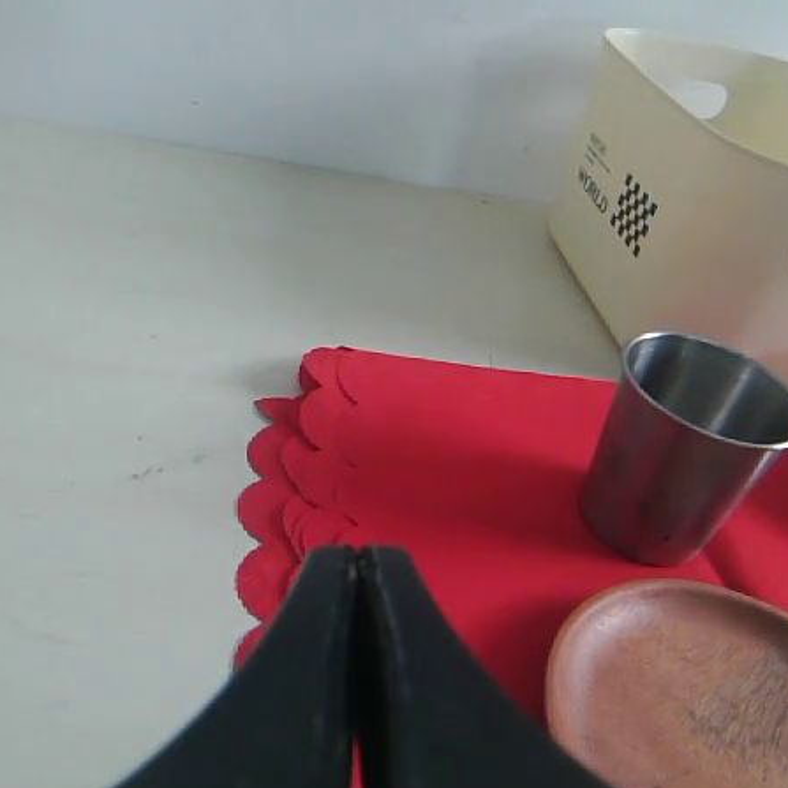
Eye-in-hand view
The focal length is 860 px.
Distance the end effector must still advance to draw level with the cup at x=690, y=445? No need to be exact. 20 cm
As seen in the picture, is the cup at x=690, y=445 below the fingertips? no
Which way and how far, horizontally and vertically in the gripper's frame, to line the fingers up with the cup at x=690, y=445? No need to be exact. right 13 cm, down 7 cm
